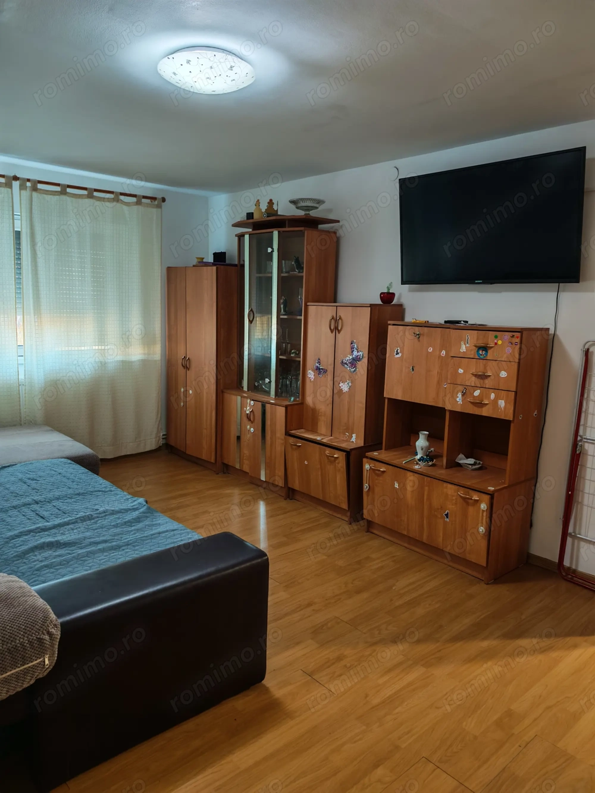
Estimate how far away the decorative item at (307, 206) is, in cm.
416.5
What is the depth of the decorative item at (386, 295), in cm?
378.3
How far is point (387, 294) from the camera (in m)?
3.732
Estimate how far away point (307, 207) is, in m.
4.104
